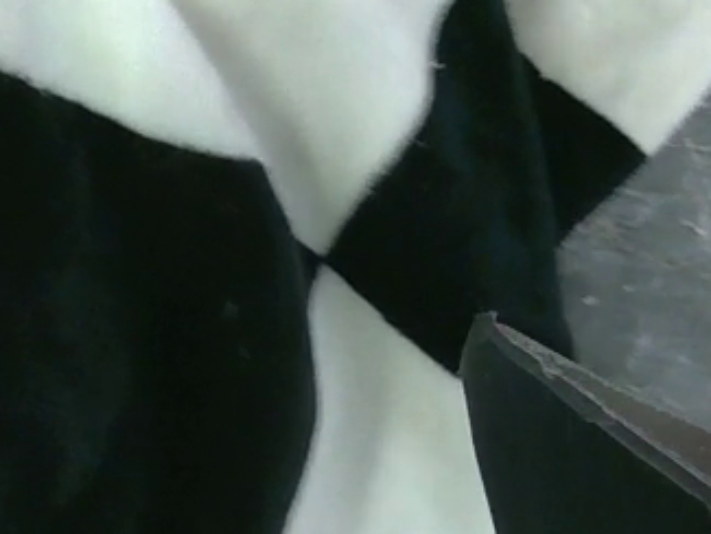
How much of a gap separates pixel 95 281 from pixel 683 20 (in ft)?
0.646

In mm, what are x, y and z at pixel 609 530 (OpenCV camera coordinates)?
(25, 27, 103)

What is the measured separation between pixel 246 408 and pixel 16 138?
0.240 feet

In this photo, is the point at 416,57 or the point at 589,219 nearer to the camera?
the point at 416,57

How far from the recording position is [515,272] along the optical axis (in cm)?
22.9

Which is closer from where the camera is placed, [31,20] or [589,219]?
[31,20]

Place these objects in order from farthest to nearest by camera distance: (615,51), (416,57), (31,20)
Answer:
(615,51)
(416,57)
(31,20)

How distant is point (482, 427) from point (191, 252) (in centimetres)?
7.6

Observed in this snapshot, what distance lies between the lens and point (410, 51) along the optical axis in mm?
211

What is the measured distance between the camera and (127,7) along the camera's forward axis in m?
0.182

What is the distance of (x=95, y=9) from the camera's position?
0.181 meters

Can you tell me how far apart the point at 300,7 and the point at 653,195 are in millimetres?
145

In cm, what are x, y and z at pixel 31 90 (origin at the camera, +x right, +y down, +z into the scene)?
(-6.4, -3.5, 18.0)

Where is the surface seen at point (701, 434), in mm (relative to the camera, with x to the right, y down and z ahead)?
(36, 17, 106)

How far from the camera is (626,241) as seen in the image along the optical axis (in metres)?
0.299

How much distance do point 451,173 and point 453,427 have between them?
0.231ft

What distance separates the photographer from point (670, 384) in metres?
0.297

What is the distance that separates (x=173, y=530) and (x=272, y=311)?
0.051m

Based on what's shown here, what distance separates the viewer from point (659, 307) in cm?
29.8

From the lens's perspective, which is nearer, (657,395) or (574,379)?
(574,379)

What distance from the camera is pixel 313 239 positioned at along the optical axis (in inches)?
8.65

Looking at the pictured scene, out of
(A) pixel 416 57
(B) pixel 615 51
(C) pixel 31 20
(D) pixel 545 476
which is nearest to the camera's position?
(D) pixel 545 476

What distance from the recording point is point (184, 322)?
0.196 m
